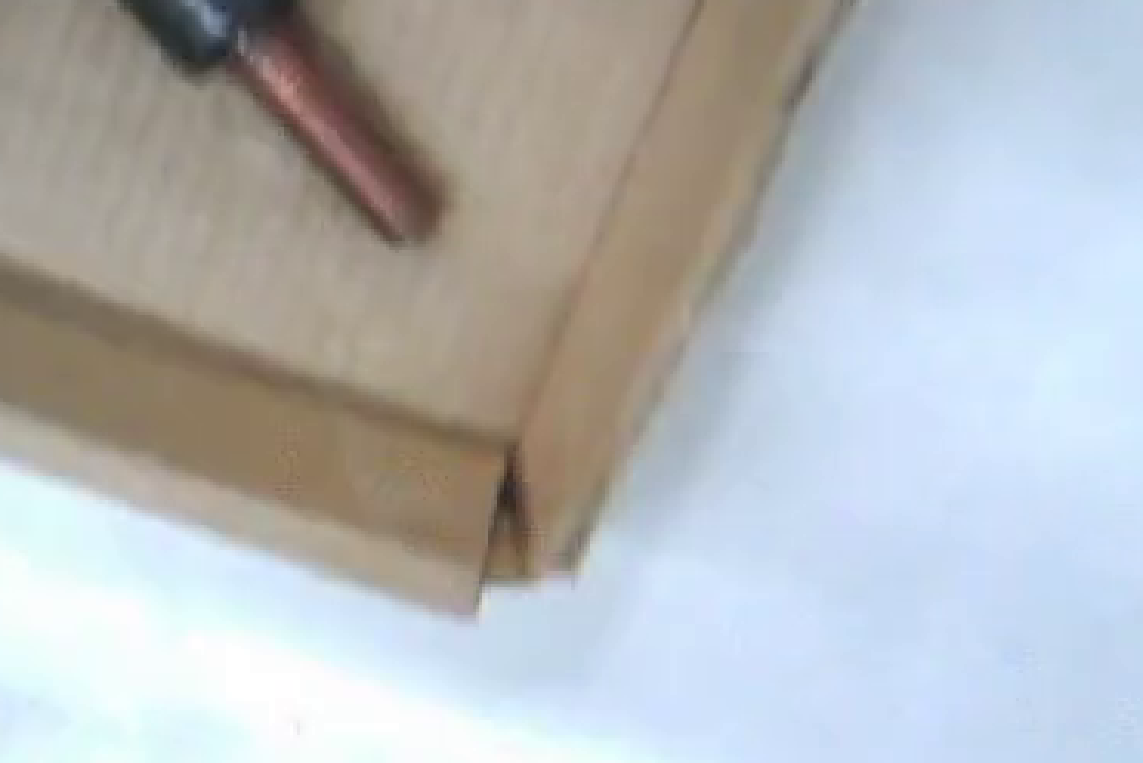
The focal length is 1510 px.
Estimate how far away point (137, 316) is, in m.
0.196
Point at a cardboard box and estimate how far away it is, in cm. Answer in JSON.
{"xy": [47, 248], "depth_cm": 19.6}
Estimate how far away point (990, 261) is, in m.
0.190
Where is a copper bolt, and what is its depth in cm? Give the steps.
Position in the image: (282, 69)
Edge pixels: (253, 32), (430, 229)
Size in the image = √((430 - 253)² + (229 - 32)²) = 265 px
True size ≈ 3.2 cm
Depth = focal length · true size / size in the image = 1510 · 3.2 / 265 = 18.2 cm
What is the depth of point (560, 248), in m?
0.191
